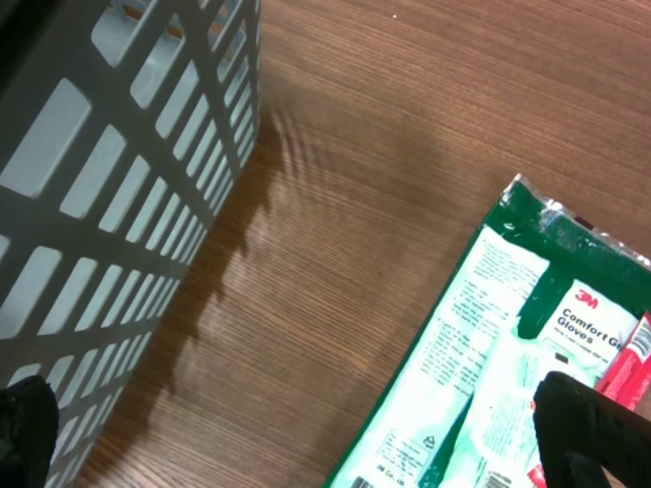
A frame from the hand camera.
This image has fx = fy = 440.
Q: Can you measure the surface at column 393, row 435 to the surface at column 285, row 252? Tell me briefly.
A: Somewhere around 5.8 inches.
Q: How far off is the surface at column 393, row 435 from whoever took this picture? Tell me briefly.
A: 11.6 inches from the camera.
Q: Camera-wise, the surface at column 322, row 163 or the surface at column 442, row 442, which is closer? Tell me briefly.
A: The closer one is the surface at column 442, row 442.
